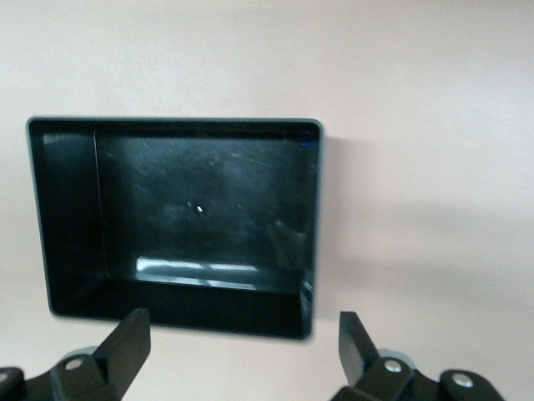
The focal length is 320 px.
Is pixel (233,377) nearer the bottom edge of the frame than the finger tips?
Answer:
yes
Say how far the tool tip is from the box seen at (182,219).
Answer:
approx 0.291 m
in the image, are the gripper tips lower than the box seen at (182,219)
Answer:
yes
